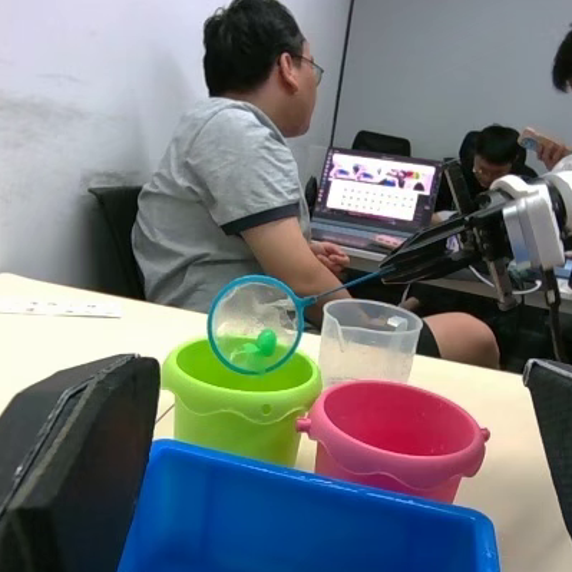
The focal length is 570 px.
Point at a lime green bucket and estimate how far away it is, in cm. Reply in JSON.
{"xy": [228, 412], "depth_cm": 36.3}
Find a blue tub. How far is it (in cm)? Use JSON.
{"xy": [235, 538], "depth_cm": 31.8}
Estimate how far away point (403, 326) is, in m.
0.559
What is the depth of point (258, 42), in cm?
101.6
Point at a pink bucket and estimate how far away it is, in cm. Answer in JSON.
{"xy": [384, 435], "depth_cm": 41.8}
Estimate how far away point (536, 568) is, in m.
0.384
